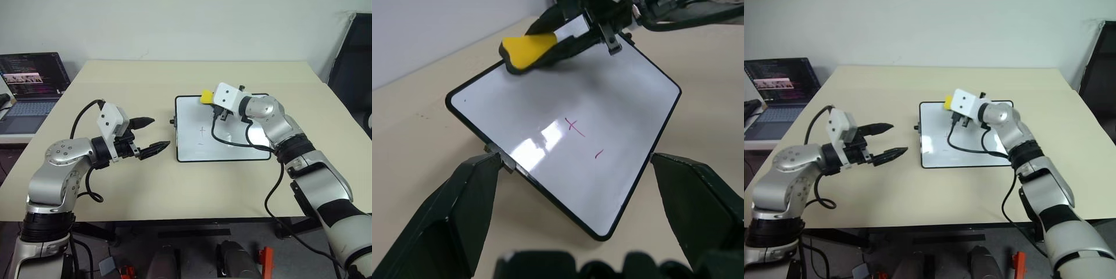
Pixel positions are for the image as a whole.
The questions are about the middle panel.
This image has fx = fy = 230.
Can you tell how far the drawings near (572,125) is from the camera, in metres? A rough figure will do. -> 0.25 metres
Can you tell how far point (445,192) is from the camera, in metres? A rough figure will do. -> 0.07 metres
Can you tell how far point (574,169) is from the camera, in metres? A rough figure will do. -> 0.23 metres
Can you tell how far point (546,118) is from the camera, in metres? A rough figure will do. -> 0.24 metres
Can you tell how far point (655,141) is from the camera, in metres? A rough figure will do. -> 0.29 metres
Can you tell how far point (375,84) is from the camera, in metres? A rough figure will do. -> 0.47 metres
